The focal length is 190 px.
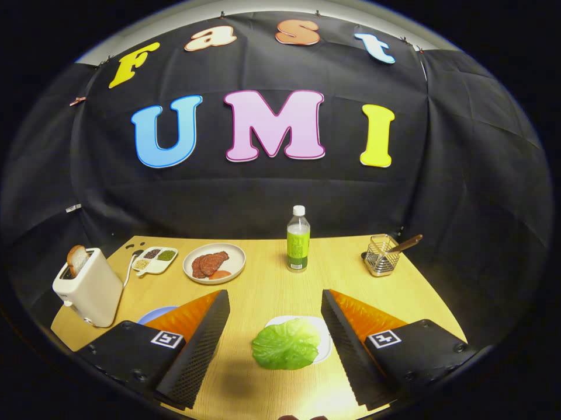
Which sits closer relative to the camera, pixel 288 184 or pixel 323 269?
pixel 323 269

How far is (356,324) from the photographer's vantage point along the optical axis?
8.3 centimetres

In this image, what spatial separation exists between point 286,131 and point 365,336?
70.3cm

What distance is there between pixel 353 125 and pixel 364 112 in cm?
9.2

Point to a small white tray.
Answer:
[322,335]

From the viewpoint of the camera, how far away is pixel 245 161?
0.678 meters

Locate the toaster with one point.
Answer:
[90,287]

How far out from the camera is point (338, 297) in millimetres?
120

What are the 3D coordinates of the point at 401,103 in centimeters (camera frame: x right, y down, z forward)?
(54.2, -56.2, 60.3)

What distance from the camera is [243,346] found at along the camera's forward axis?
27.5 centimetres

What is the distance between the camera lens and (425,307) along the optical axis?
30.8cm

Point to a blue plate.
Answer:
(153, 315)

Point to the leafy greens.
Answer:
[287,345]

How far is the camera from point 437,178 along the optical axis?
653 mm

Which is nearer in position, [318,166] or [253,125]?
[253,125]

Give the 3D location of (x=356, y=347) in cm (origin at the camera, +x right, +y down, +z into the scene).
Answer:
(3.6, 7.4, 6.2)

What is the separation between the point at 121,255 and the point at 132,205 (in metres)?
0.279

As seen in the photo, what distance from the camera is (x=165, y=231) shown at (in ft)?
2.500

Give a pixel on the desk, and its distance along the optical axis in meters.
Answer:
[263, 280], 0.500 meters

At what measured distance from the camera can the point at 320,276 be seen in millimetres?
502

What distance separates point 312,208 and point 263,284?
0.406 metres

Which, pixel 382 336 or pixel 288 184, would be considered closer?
pixel 382 336
